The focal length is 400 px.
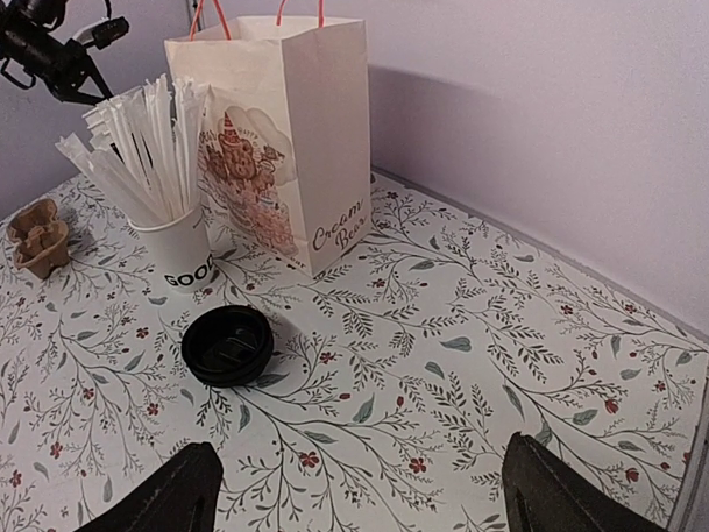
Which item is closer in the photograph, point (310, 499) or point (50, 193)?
point (310, 499)

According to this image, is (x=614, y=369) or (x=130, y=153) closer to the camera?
(x=130, y=153)

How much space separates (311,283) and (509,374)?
23.9 centimetres

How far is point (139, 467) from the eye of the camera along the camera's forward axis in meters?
0.292

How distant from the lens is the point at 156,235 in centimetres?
37.7

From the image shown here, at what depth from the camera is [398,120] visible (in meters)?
0.579

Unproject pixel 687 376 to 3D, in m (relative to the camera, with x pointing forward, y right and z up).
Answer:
(0.323, 0.371, -0.124)

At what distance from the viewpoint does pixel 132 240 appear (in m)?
0.534

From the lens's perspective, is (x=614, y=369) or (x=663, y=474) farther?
(x=614, y=369)

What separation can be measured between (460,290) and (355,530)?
27.8 centimetres

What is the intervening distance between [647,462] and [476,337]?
22.1 centimetres

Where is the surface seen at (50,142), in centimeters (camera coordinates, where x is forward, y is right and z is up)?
(67.7, -67.9, 27.4)

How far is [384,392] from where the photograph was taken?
0.351m

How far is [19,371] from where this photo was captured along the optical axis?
35.7cm

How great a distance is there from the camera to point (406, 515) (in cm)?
26.7

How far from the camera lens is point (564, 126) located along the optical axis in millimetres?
402

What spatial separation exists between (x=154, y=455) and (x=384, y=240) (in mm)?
365

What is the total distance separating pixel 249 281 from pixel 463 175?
331 millimetres

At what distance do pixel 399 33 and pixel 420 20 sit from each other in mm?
42

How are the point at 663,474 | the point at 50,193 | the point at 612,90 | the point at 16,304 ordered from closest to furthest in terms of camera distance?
the point at 663,474
the point at 612,90
the point at 16,304
the point at 50,193

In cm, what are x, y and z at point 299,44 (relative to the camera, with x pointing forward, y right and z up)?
(29.6, -4.6, 18.6)

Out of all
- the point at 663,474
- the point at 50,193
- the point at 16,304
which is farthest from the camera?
the point at 50,193

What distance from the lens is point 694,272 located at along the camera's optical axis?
0.356 metres
